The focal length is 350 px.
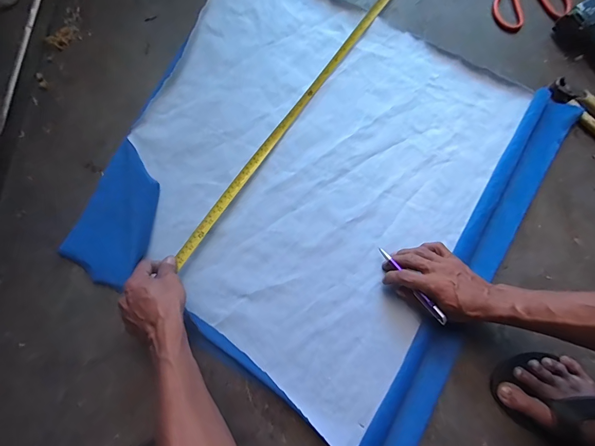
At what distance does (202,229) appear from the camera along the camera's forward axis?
0.554 metres

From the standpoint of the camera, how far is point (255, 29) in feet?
2.049

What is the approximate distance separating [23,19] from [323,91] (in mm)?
524

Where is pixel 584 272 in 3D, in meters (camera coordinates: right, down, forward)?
(0.462, 0.079, 0.550)

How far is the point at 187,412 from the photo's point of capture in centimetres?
36.1

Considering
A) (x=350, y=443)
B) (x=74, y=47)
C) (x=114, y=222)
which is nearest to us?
(x=350, y=443)

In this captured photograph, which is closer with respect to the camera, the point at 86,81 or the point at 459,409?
the point at 459,409

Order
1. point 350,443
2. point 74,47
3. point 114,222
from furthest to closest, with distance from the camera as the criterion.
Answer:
point 74,47
point 114,222
point 350,443

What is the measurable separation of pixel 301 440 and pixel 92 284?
40.6 cm

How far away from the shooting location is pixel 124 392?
0.536 meters

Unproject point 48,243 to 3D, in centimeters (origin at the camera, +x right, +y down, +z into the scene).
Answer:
(-40.2, 3.4, 56.5)

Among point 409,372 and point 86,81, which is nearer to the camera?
point 409,372

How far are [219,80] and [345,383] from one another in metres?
0.545

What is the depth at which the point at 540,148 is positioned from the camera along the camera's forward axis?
57.7 cm

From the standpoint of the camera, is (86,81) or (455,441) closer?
(455,441)

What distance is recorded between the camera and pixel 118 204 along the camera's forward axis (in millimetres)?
573

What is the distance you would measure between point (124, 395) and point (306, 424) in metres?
0.281

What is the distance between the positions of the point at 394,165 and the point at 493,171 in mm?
167

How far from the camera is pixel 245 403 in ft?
1.749

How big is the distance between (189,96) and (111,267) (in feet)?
1.026

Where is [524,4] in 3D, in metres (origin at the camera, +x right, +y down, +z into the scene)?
(0.411, -0.395, 0.620)

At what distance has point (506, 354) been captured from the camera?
0.527m

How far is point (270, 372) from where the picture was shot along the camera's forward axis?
0.525 metres
